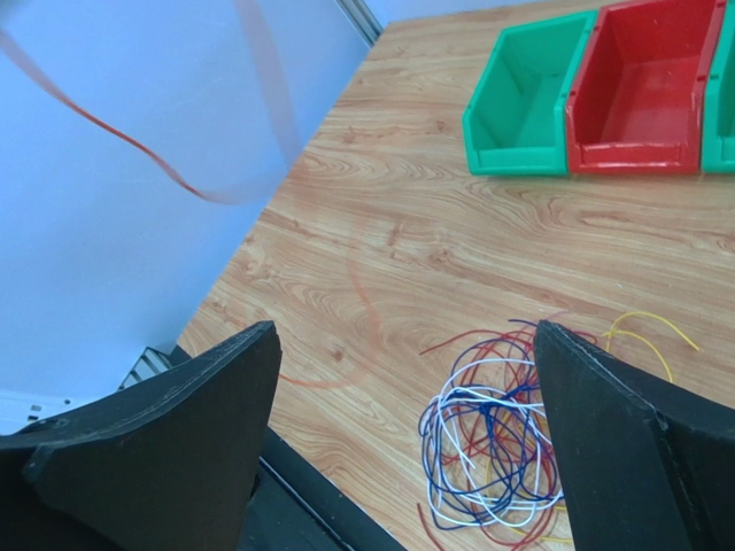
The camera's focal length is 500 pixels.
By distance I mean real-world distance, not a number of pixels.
Pixel <293, 126> and pixel <159, 382> are 0.889 m apart.
The distance between the lens and pixel <133, 148> is 0.778 m.
Taking pixel <288, 483> as the reference, pixel <293, 126> is farther away by 0.372 m.
Pixel <159, 382> is at a depth of 0.100 m.
Taking depth into account, pixel <133, 148> and pixel <428, 215> are 0.474 m apart.
